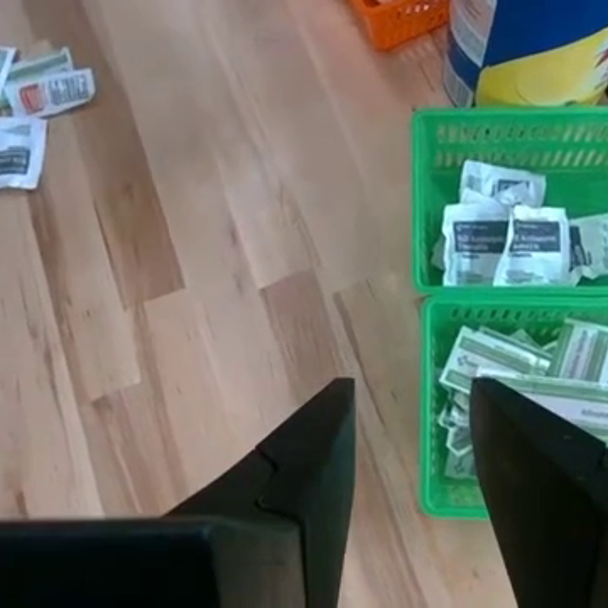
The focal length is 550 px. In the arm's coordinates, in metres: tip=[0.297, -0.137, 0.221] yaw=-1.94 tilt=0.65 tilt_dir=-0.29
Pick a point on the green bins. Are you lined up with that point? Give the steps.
Green bins: at (556, 320)
Going straight down, the gripper lands at: (411, 440)
Gap right in the picture: about 0.083 m
Gap up in the picture: about 0.064 m
Picture right, in the arm's axes = (cos(yaw), sin(yaw)) = (cos(-1.94), sin(-1.94)) = (-0.361, -0.933)
Picture up, in the arm's axes = (-sin(yaw), cos(yaw)) = (0.933, -0.361)
Move = gap right * picture right + gap up * picture up = 0.083 * (-0.361, -0.933) + 0.064 * (0.933, -0.361) = (0.030, -0.101) m
New position = tip + move = (0.297, -0.137) + (0.030, -0.101) = (0.327, -0.238) m
Distance to move = sqrt(0.030^2 + (-0.101)^2) = 0.105 m
Lined up (within 0.02 m)? 0.105 >= 0.02, so no
